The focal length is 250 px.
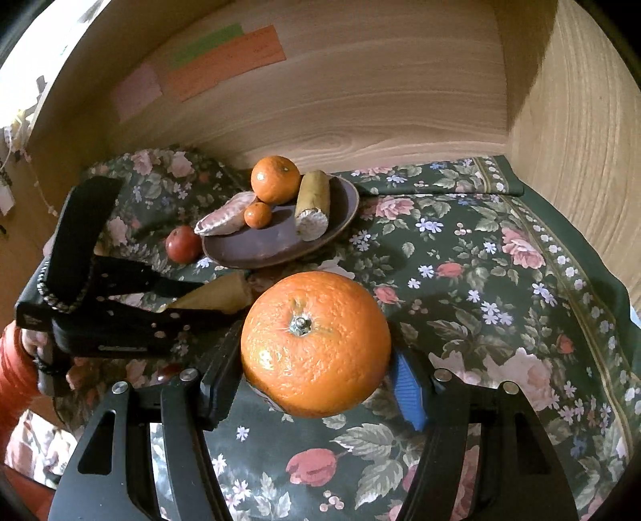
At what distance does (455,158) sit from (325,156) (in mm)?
202

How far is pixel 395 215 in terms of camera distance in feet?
0.834

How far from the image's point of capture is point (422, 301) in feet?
0.568

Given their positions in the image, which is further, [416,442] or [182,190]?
[182,190]

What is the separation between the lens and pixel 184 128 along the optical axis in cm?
35.6

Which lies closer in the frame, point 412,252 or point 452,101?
point 412,252

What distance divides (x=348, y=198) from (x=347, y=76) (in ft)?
0.593

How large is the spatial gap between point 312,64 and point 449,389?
1.224 feet

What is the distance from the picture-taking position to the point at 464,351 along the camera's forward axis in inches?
5.06

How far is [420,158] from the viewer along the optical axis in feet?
1.053

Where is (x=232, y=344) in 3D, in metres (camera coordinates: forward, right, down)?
(0.093, -0.033, 0.032)

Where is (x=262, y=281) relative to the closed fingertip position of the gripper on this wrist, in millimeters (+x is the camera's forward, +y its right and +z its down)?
(104, -51, -21)

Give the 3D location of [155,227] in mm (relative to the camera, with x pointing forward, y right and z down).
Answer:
(351, -267, -64)

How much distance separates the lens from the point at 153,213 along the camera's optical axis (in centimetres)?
33.3

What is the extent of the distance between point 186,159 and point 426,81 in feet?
1.213

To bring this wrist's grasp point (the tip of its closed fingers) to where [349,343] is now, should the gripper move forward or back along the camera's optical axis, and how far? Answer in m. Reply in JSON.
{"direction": "back", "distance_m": 0.047}

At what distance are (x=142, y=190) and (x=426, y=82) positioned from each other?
17.90 inches

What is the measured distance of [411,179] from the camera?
11.62 inches

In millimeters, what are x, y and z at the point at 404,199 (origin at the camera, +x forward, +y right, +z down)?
(275, 108, -79)

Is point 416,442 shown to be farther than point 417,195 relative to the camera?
No

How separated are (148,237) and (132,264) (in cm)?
20.7

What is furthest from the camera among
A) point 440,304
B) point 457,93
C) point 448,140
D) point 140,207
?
point 140,207

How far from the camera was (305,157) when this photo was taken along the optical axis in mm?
368

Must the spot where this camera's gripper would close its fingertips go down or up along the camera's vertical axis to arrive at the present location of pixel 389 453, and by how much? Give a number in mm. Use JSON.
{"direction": "down", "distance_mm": 62}

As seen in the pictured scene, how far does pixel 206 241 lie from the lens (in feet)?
0.906

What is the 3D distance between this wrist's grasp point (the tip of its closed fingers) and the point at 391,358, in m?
0.047

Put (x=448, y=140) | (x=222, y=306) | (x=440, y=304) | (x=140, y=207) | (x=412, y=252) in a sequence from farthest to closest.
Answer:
(x=140, y=207), (x=448, y=140), (x=412, y=252), (x=222, y=306), (x=440, y=304)
